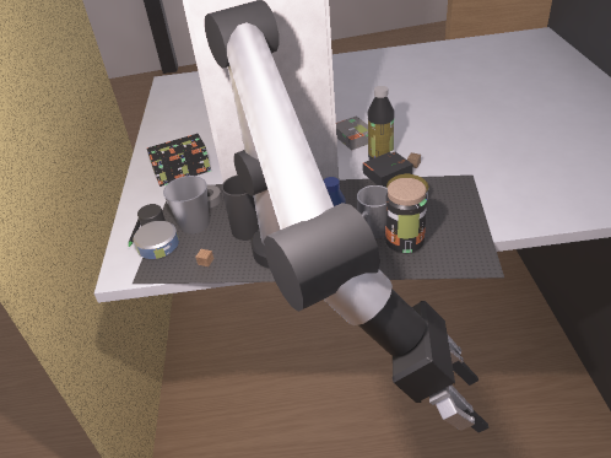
Please tell me the depth of the cup at pixel [192, 209] as seen from the camera. No need to be exact.
108 centimeters

How much distance separates the camera from the can at pixel [156, 240]? No need to be exact.
107 centimeters

Depth reading at the box at pixel [352, 133]? No need to be exact.
132 centimeters

Is the bottle at pixel [380, 124] farther from the camera than the spot at [560, 267]? (Y/N)
N

